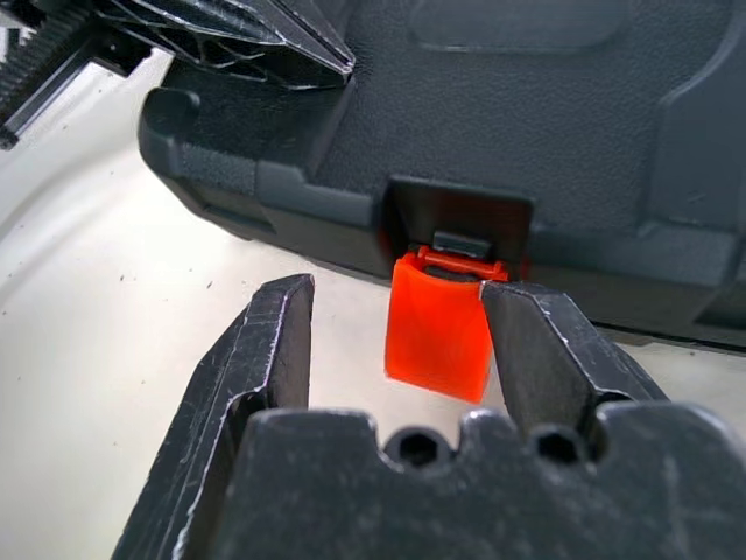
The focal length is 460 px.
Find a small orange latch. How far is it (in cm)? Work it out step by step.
Location: (438, 344)
Endpoints: (427, 387), (454, 256)
Apparent size = sqrt((454 - 427)**2 + (387 - 256)**2) = 134 px
Physical size ~ 3.6 cm
Depth = focal length * physical size / apparent size = 460 * 3.6 / 134 = 12.4 cm
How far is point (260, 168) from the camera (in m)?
0.123
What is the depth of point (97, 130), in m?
0.240
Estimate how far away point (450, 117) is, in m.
0.110
